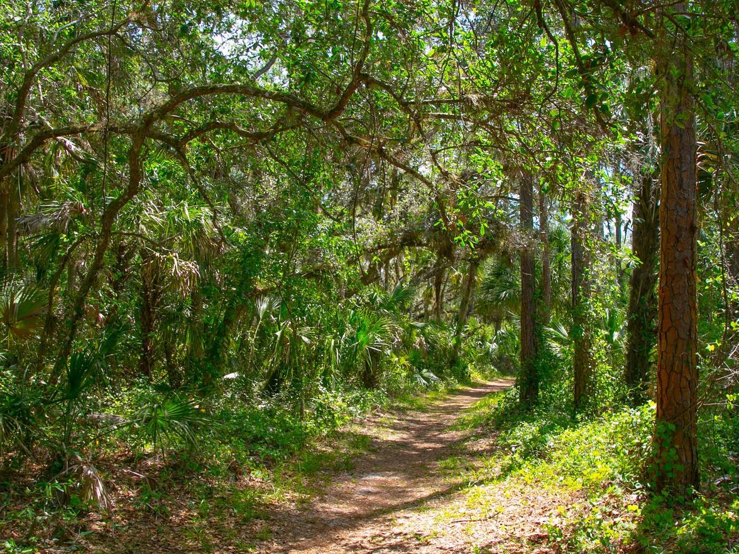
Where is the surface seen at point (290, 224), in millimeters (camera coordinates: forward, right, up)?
(11425, -1371, 910)

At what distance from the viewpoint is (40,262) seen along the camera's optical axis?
9108 millimetres

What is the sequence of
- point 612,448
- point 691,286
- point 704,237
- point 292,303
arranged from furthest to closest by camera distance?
point 292,303 → point 704,237 → point 612,448 → point 691,286

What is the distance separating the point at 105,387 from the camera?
8.07 m

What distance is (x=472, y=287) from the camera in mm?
29469

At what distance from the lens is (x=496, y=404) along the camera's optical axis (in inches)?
652

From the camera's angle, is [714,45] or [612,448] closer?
[714,45]

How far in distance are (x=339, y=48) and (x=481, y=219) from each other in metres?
2.47

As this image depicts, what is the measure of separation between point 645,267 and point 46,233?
336 inches

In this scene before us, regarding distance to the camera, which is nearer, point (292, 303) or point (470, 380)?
point (292, 303)

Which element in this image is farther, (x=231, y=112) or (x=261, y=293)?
(x=261, y=293)

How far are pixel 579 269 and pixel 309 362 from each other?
18.7ft

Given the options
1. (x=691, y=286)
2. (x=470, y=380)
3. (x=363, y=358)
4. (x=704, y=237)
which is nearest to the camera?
(x=691, y=286)

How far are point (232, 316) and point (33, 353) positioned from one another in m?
3.62

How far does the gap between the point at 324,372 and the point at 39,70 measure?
8978 mm

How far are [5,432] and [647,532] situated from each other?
563cm

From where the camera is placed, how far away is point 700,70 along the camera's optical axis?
5113mm

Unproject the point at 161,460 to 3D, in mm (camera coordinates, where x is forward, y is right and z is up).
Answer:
(7795, -2475, -2185)

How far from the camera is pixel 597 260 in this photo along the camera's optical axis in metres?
11.3

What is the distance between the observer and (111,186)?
29.5ft

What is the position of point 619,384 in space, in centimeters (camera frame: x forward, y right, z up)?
(1048, 400, -172)

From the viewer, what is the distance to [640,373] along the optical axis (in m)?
9.90

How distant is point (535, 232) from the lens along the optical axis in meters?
13.9
